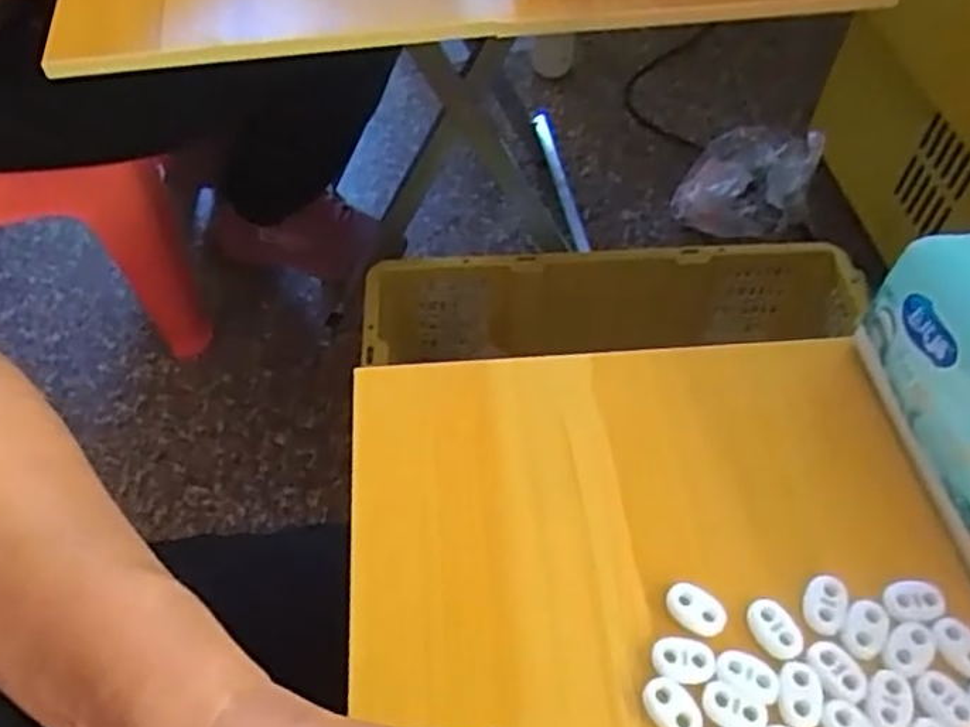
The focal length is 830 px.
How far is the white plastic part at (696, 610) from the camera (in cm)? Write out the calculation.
Edge pixels: (668, 589), (723, 631)
Real span ≈ 2.6 cm
Span in pixels = √((723 - 668)² + (631 - 589)²) = 69 px
Distance = focal length × real span / span in pixels = 830 × 2.6 / 69 = 31.3 cm
